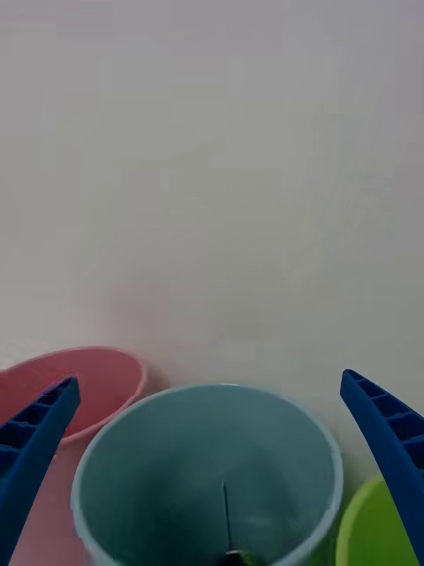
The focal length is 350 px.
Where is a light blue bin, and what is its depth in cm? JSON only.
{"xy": [158, 480], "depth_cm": 28.1}
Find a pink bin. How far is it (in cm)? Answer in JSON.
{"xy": [106, 384], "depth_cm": 38.4}
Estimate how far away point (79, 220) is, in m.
0.378
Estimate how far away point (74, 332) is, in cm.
44.2
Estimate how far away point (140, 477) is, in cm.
26.9
